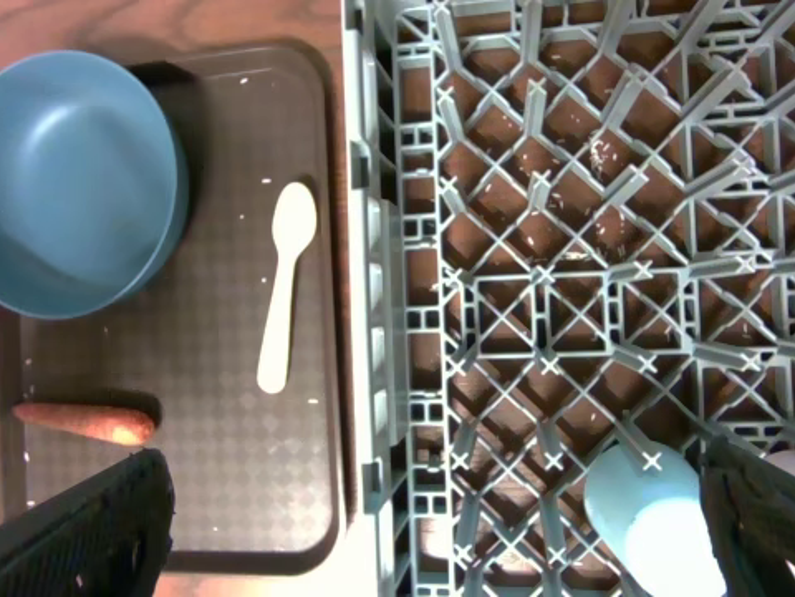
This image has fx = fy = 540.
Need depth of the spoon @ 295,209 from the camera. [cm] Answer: roughly 41.0 centimetres
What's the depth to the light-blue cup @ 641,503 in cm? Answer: roughly 28.6 centimetres
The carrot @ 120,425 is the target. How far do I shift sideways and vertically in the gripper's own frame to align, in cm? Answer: left by 24.0 centimetres / down by 19.3 centimetres
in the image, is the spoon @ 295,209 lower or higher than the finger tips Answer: higher
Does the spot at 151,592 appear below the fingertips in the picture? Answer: yes
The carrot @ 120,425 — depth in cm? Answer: roughly 41.6 centimetres
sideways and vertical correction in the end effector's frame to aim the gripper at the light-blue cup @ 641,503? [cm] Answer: right by 11.5 centimetres / down by 14.9 centimetres
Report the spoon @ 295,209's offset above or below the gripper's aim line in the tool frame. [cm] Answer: down by 3.9 centimetres
